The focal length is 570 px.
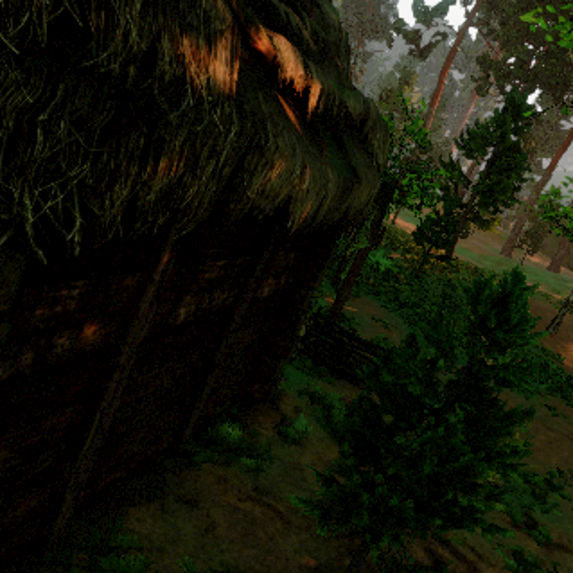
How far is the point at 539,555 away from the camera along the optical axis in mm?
8257

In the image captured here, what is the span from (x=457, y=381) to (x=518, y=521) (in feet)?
18.8

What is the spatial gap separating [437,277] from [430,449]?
816 inches

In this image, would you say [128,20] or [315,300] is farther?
[315,300]

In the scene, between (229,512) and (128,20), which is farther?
(229,512)

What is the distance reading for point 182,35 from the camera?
263cm

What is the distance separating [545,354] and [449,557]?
1520cm

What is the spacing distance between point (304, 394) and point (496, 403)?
5951 mm

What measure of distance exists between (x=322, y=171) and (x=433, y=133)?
67.3m

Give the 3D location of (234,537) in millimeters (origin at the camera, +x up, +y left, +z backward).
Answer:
(-2596, 491, -6091)

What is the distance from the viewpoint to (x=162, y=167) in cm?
286

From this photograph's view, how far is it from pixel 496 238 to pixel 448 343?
51.3 metres

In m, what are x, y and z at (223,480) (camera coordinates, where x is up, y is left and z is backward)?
(-2.27, 0.68, -6.94)

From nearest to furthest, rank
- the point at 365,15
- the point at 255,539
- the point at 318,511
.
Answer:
1. the point at 318,511
2. the point at 255,539
3. the point at 365,15

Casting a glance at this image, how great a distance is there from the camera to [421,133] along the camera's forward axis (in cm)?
1638

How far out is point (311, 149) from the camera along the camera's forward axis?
15.6 ft

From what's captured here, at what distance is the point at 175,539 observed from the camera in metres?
5.79

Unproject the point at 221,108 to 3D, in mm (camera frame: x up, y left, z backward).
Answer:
(933, 314, -3098)

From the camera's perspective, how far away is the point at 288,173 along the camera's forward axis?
3.97 m

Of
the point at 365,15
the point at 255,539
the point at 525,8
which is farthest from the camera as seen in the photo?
the point at 365,15

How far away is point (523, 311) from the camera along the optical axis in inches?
162

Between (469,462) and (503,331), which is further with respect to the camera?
(503,331)

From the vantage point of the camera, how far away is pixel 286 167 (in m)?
3.89
